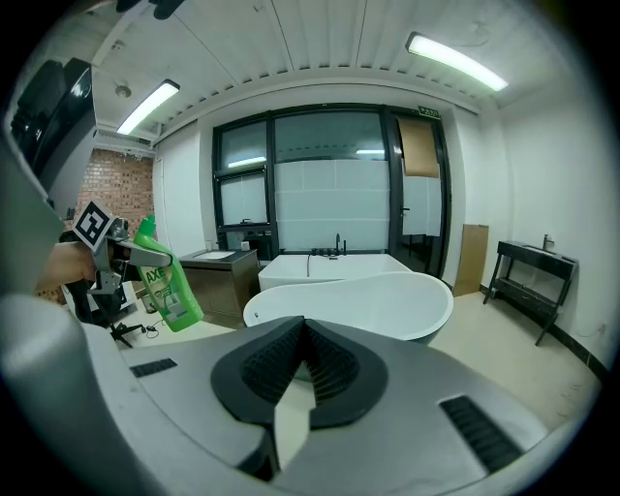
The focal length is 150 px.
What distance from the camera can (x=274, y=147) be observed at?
1654 mm

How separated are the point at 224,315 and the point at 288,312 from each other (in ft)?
2.17

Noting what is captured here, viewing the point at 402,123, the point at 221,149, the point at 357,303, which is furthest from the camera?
the point at 221,149

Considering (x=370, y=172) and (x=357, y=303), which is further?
(x=370, y=172)

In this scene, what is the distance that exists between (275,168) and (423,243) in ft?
7.29

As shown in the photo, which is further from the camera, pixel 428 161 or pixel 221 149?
pixel 221 149

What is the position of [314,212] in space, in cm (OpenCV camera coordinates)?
(6.5, -42.0, 177.7)

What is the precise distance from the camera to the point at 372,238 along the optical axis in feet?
5.82

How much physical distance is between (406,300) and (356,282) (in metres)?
0.38

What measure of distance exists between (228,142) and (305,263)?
6.715 feet

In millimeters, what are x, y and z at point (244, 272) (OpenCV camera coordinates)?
(-579, 236, 1238)

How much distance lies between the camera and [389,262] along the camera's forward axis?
1.51 metres

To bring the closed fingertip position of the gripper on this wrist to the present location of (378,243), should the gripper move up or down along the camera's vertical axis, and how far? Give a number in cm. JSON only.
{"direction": "up", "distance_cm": 9.0}

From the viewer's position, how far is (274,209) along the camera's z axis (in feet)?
5.87

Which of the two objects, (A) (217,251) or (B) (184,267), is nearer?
(B) (184,267)

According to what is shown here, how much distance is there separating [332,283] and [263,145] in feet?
6.15

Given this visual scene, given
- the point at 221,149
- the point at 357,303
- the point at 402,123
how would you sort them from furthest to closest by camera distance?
the point at 221,149, the point at 402,123, the point at 357,303

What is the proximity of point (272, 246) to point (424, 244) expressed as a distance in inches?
82.33

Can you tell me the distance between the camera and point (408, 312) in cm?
82.5

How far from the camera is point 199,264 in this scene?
42.06 inches

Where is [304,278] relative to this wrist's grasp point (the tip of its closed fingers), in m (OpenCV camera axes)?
(-0.028, 0.203, 1.042)

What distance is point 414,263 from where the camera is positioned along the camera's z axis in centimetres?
179.4

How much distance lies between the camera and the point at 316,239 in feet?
6.07

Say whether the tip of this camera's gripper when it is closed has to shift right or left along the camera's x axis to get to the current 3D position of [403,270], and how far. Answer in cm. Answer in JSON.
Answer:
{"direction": "right", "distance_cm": 89.2}

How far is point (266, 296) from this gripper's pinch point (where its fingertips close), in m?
1.01

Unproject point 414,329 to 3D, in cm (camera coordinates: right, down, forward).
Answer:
(66.3, 52.7, 73.0)

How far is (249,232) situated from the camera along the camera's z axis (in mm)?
1909
